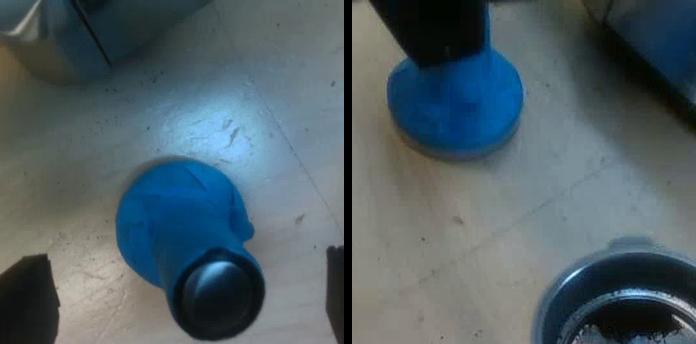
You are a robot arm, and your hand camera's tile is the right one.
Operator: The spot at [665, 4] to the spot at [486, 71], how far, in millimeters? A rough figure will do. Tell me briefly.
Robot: I get 68 mm.
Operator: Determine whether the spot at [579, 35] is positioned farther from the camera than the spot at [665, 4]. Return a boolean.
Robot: true
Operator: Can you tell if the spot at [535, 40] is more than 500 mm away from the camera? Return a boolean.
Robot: false
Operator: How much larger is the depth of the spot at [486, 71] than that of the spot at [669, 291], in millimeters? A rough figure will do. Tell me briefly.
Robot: Approximately 51 mm.
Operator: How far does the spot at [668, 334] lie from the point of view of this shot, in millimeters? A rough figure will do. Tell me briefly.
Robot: Around 232 mm.
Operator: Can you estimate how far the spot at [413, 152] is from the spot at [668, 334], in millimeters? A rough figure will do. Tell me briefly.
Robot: Roughly 118 mm.
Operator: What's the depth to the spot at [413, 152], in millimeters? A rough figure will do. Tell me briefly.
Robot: Approximately 293 mm.
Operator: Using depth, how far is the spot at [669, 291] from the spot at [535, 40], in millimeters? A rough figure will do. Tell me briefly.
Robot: It's about 139 mm.
